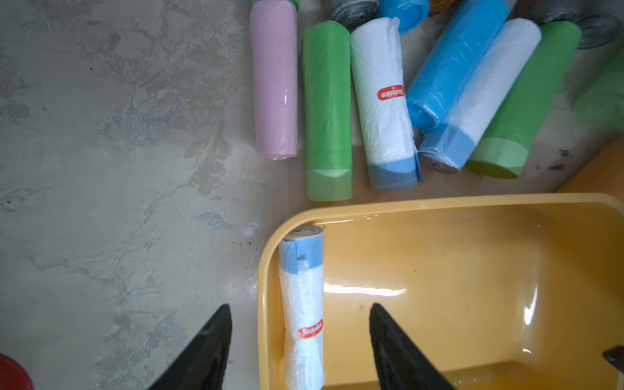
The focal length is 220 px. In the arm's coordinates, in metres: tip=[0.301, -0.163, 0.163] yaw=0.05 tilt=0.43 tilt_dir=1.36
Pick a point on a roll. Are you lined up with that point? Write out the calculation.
Roll: pixel (302, 287)
Where the gripper would land: (288, 243)
Offset right in the picture ≈ 0.012 m
Offset up in the picture ≈ -0.040 m
Picture right, in the arm's axes = (cos(yaw), sin(yaw)) = (cos(0.05), sin(0.05)) = (0.999, 0.050)
Picture up, in the arm's axes = (-sin(yaw), cos(yaw)) = (-0.050, 0.999)
Move = offset right × picture right + offset up × picture up = 0.012 × (0.999, 0.050) + (-0.040) × (-0.050, 0.999) = (0.014, -0.039) m
New position = tip + move = (0.301, -0.163) + (0.014, -0.039) = (0.315, -0.202) m
Distance to move = √(0.014² + (-0.039)²) = 0.041 m
Lined up (within 0.02 m)? 0.041 ≥ 0.02, so no
